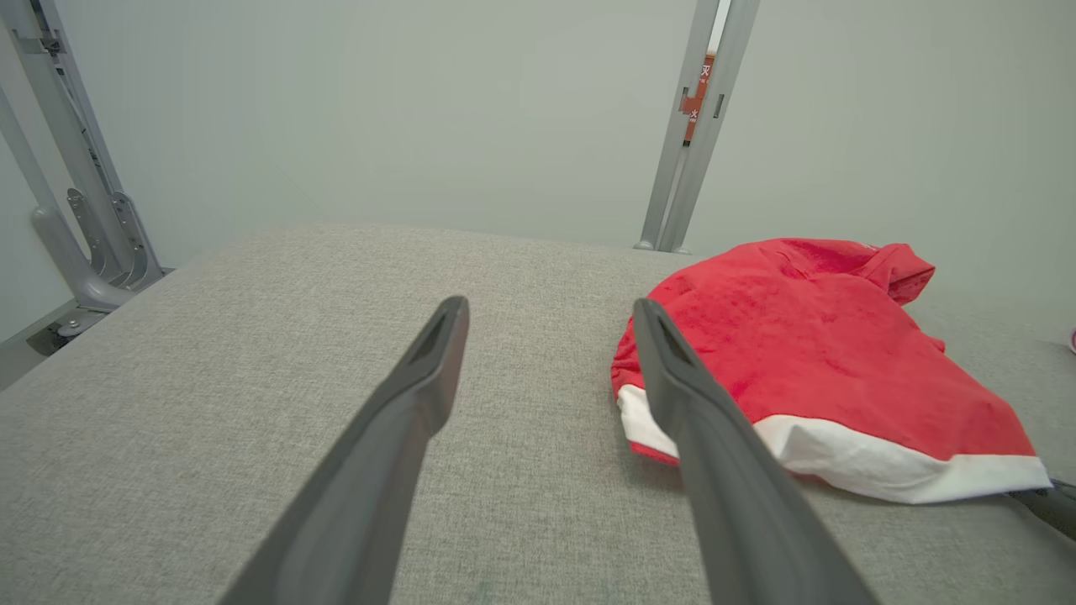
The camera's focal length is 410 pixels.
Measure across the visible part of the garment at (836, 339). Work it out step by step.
Physical size ≈ 19.3 cm
Endpoints: (759, 242), (960, 497)
Apparent size = √((960 - 759)² + (497 - 242)²) = 325 px
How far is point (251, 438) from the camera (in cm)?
20.6
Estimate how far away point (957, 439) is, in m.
0.203
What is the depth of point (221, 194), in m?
0.741
